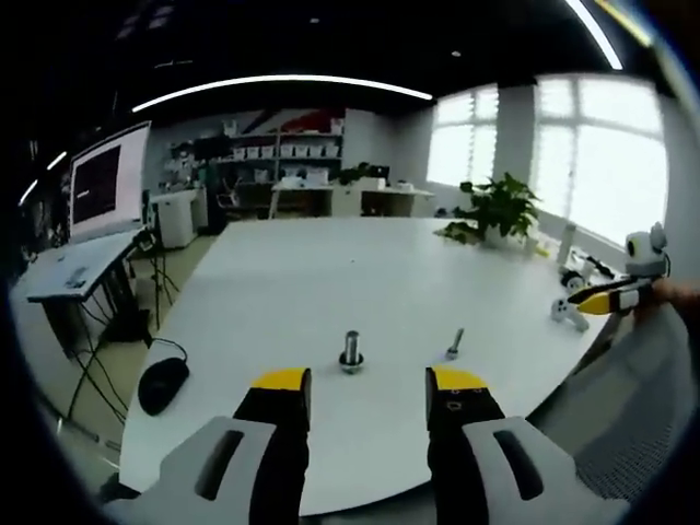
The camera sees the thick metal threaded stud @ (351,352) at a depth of 0.303 m.
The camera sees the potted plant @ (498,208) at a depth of 0.833 m.
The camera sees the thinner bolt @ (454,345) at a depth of 0.343 m.
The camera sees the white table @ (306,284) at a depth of 0.542 m.
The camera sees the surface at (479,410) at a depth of 0.065 m.
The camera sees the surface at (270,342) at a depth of 0.353 m.
